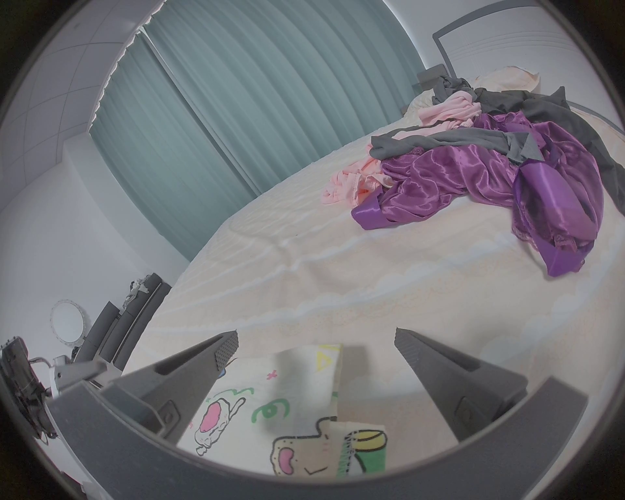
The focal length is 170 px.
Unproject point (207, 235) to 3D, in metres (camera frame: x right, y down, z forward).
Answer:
(-1.289, -0.188, 1.880)

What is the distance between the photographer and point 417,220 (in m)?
0.166

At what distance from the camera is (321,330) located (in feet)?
0.455

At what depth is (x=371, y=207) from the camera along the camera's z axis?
188 mm

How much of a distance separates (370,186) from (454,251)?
15.8cm

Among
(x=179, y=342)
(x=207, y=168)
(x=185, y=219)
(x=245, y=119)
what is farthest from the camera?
(x=185, y=219)

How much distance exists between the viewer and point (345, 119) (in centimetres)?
107.6

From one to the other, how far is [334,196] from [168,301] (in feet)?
2.565

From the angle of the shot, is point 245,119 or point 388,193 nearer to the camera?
point 388,193

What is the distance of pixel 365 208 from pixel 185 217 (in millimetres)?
2233

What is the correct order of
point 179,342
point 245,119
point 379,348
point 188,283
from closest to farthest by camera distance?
point 379,348 < point 179,342 < point 188,283 < point 245,119

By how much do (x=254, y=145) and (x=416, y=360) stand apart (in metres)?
1.569

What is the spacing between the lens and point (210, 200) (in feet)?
5.193

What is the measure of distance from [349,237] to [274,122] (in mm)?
1372

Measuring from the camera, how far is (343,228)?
238 millimetres

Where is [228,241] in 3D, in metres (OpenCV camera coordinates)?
(-0.329, -0.037, 0.623)

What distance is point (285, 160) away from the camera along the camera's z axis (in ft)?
4.271

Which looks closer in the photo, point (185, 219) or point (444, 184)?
point (444, 184)

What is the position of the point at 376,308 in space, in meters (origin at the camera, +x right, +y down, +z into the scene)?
(0.051, 0.047, 0.127)

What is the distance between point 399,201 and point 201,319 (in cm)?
38.6

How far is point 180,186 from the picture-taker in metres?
1.462

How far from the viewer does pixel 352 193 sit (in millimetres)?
242

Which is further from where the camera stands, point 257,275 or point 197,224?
point 197,224
